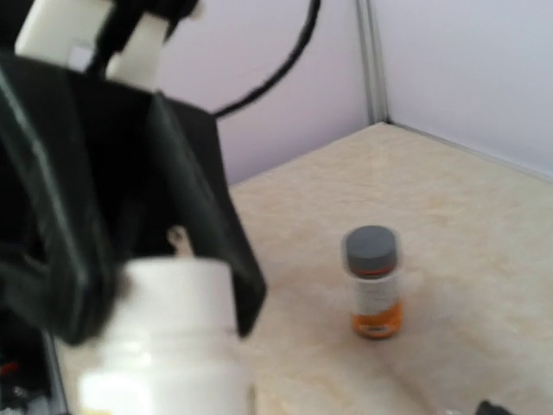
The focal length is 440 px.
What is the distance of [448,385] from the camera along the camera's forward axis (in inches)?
14.52

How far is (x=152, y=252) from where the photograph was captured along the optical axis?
0.456ft

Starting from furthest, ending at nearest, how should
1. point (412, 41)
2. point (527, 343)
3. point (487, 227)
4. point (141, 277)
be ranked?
point (412, 41)
point (487, 227)
point (527, 343)
point (141, 277)

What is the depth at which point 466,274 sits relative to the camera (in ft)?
1.583

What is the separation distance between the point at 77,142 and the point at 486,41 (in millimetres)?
722

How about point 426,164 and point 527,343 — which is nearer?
point 527,343

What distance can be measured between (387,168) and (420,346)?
1.263ft

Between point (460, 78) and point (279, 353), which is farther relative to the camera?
point (460, 78)

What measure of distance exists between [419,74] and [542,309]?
539 mm

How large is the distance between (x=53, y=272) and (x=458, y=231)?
559 mm

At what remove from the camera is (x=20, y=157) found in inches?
3.31

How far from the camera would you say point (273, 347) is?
1.480 ft

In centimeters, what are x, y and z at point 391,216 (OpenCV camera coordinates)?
(16.9, 1.2, 61.3)

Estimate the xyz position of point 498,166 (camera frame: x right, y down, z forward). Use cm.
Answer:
(36.8, -6.7, 66.7)

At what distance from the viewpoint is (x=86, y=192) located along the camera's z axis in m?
0.081

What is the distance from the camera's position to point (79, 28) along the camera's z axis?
13.5 centimetres

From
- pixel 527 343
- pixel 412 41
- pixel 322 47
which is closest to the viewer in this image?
pixel 527 343

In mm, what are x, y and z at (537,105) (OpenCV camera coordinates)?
(411, -159, 611)

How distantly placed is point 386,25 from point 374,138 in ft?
0.754

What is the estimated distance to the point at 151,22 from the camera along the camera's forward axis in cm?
14.7

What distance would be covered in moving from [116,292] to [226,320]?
0.066 ft

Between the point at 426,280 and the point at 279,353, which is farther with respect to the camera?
the point at 426,280

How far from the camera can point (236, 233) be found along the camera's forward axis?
100 millimetres
